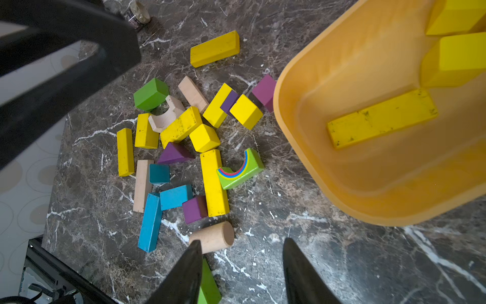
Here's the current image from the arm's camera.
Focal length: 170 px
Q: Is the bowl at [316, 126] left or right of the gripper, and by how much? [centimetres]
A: Right by 9.1 cm.
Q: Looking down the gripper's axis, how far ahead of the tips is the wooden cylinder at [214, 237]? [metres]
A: About 0.091 m.
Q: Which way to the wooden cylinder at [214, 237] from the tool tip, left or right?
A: Left.
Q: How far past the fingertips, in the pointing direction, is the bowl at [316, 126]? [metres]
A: About 0.143 m.
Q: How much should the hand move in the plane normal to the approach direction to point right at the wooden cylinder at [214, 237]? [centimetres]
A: Left by 3.8 cm and down by 10.8 cm.
